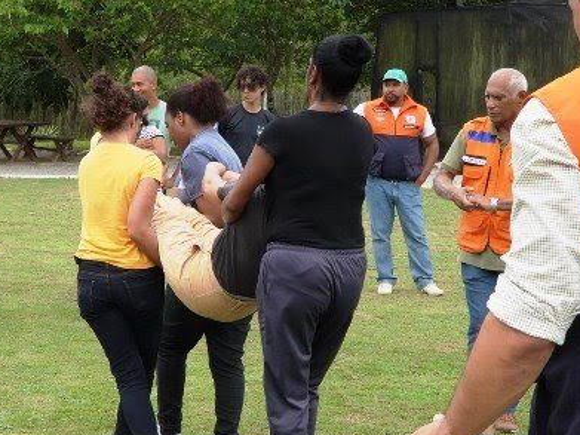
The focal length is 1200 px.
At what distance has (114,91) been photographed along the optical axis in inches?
199

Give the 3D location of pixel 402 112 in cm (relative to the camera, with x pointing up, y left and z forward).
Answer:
(88, -93, 1013)

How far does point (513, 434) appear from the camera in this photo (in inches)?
245

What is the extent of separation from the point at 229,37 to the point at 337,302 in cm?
2682

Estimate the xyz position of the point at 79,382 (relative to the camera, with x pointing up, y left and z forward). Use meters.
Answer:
(-0.98, 1.25, 7.07)

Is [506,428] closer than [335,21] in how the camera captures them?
Yes

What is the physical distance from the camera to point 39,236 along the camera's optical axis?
45.7 ft

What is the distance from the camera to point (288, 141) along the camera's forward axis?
443cm

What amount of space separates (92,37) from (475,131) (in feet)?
65.9

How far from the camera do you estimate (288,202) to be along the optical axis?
14.8 ft

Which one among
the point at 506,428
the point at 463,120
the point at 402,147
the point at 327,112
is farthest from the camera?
the point at 463,120

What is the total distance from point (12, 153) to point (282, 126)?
81.4 ft

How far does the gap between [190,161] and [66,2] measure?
768 inches

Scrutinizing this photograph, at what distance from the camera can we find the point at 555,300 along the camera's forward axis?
2.05m

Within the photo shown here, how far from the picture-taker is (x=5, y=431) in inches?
235

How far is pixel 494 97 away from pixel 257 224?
205 centimetres

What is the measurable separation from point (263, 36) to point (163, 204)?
27516 millimetres

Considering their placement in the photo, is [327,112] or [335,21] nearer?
[327,112]

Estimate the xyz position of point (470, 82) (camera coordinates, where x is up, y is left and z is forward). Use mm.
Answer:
(2450, -3261, 22069)

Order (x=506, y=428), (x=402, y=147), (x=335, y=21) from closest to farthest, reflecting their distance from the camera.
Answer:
(x=506, y=428)
(x=402, y=147)
(x=335, y=21)

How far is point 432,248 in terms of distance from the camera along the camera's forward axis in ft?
43.7

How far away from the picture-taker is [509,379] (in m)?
2.12
